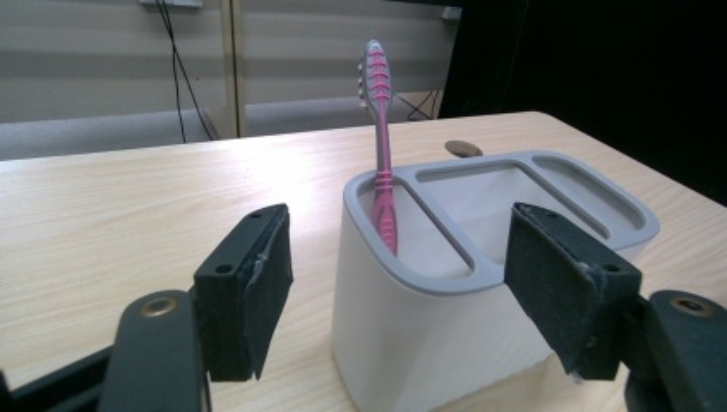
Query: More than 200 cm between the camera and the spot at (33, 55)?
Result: No.
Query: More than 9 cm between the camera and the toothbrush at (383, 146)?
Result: Yes.
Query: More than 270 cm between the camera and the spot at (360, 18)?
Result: No.
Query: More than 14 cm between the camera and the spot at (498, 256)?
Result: Yes.
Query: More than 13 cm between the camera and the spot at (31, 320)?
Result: Yes.
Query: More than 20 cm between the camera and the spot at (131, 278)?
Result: Yes.
